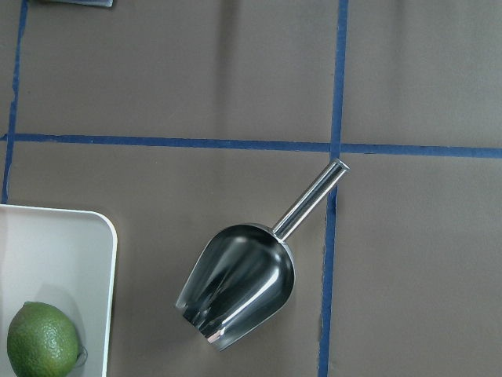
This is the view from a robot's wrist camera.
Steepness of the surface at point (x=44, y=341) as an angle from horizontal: 43°
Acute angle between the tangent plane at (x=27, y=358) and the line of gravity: 82°
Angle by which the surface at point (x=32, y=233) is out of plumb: 90°
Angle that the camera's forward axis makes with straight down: 10°
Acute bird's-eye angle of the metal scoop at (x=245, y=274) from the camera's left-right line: 43°
